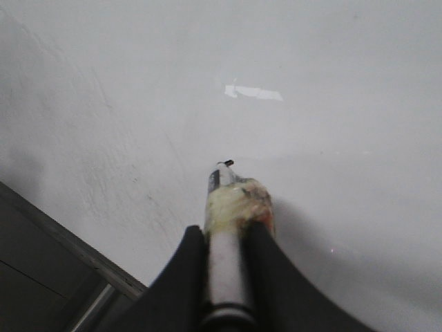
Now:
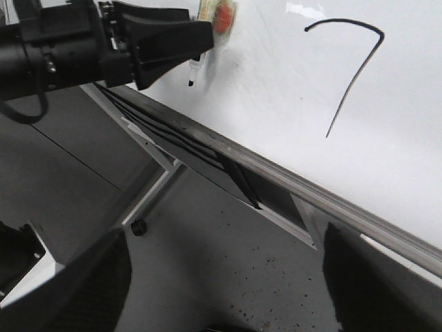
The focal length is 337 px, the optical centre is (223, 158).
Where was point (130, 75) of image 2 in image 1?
moved
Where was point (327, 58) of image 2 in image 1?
hidden
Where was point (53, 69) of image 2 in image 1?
moved
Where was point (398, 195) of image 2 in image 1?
out of view
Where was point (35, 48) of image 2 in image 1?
moved
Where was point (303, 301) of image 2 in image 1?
out of view
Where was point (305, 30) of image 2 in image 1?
[224, 164]
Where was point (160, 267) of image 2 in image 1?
out of view
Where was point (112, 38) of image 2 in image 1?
moved
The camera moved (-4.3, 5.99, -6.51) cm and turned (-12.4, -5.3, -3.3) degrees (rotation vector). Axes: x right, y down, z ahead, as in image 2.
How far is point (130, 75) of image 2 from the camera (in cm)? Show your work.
In image 1: it moved, so can't triangulate
Depth by eye ≈ 25.1 cm
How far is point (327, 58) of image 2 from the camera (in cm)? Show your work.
In image 1: hidden, so can't triangulate
Depth by eye ≈ 25.5 cm
